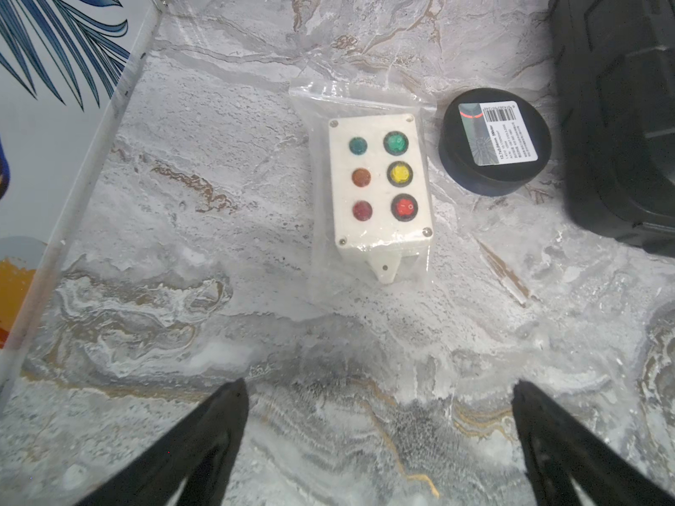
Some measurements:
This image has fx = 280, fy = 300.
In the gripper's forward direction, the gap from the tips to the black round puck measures 15.8 cm.
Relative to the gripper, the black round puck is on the right.
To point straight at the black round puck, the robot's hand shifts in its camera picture up.
